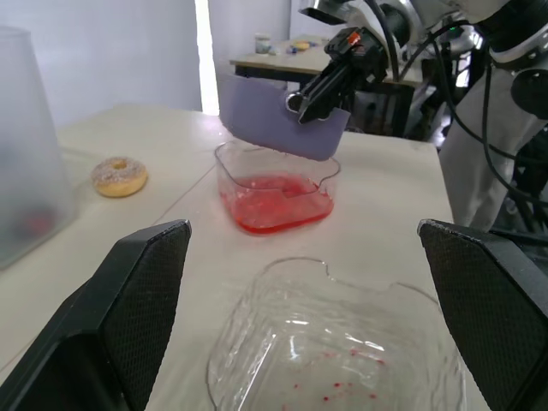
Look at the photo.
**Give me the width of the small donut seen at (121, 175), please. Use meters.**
0.079 m

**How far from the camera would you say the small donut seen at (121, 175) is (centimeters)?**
49.0 cm

